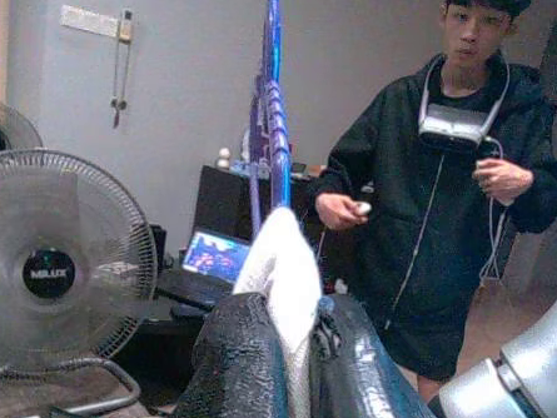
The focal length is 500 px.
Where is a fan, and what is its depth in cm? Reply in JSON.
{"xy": [29, 263], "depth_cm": 97.2}
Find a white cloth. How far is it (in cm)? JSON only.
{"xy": [279, 269], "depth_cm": 8.7}
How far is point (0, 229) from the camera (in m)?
0.95
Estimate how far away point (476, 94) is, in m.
1.15
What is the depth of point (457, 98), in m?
1.17
